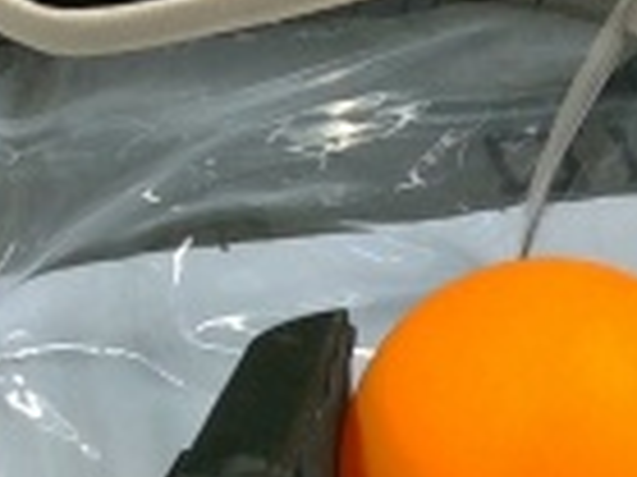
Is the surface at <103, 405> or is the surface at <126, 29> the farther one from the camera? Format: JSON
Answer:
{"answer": "surface at <103, 405>"}
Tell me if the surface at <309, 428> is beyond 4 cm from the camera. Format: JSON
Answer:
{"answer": true}
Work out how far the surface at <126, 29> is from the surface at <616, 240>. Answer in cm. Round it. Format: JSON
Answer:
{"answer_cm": 30}
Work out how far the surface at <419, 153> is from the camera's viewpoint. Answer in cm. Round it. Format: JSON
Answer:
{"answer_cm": 36}
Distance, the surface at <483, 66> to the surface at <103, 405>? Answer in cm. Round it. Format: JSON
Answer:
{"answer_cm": 19}
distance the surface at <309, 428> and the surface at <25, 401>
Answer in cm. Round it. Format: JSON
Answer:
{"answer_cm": 32}
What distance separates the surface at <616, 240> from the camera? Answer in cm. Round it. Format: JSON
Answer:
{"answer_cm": 44}
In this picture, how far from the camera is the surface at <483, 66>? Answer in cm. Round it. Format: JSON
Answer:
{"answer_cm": 28}
